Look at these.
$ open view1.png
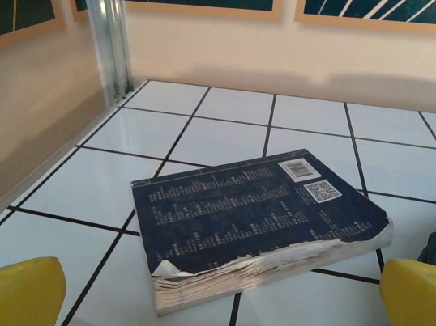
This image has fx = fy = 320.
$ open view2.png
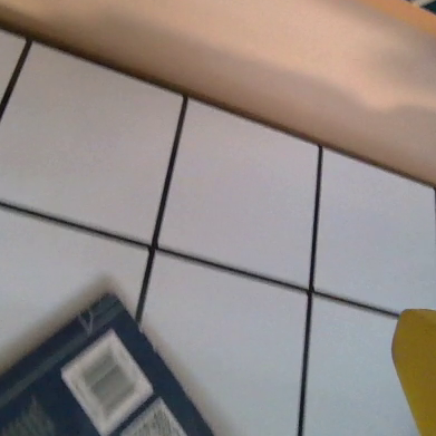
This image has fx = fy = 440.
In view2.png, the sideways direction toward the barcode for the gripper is left.
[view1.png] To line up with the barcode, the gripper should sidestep right.
